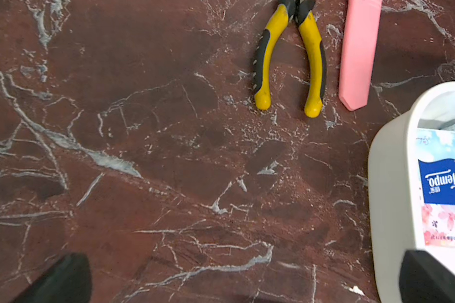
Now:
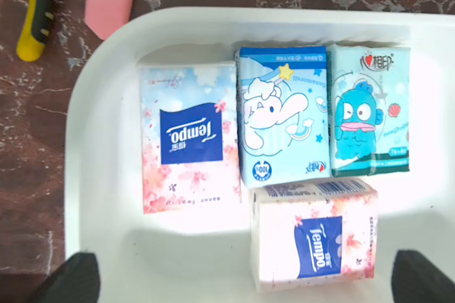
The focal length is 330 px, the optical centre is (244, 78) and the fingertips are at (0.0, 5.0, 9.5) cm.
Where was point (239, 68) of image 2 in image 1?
out of view
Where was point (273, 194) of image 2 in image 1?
out of view
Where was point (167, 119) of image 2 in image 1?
[424, 167]
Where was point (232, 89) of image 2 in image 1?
out of view
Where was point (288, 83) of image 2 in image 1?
out of view
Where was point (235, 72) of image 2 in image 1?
out of view
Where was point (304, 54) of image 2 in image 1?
out of view
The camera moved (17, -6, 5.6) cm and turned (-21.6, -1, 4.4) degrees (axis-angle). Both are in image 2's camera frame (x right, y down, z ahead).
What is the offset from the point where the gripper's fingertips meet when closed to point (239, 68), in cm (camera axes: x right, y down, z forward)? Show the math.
Same point in image 1: out of view, so can't triangulate
Depth by eye ≈ 18.6 cm
Right of the camera = (x - centre x) · depth / focal length = (239 - 244) · 18.6 / 330 = -0.3 cm
Down from the camera = (y - centre y) · depth / focal length = (68 - 78) · 18.6 / 330 = -0.6 cm
Offset = (right, down, depth) - fingertips = (-0.3, -0.6, 18.6) - (0.0, 5.0, 9.5) = (-0.3, -5.6, 9.1) cm
Would the fingertips close on that exact spot? no
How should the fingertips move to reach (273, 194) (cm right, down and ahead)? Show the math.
Same point in image 1: out of view, so can't triangulate
Depth by eye ≈ 19.2 cm
Right of the camera ≈ 1.7 cm
Down from the camera ≈ 6.3 cm
Offset = (right, down, depth) - fingertips = (1.7, 6.3, 19.2) - (0.0, 5.0, 9.5) = (1.7, 1.3, 9.7) cm
Would the fingertips close on that exact spot? no
